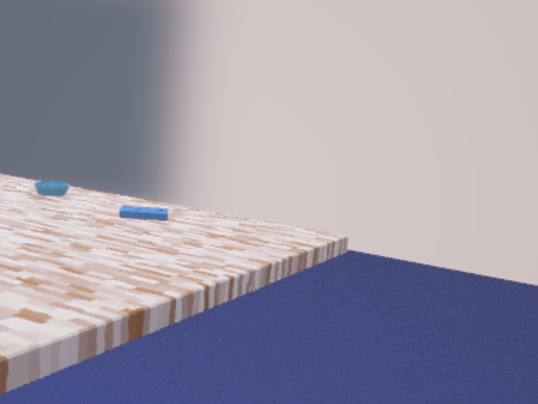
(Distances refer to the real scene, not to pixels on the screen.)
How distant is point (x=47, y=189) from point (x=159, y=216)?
~29cm
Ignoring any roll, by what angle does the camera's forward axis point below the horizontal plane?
~8 deg
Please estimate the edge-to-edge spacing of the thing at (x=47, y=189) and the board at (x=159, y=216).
~18cm
